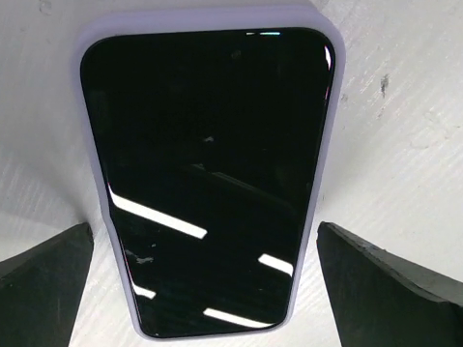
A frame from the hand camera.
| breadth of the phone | 7.4cm |
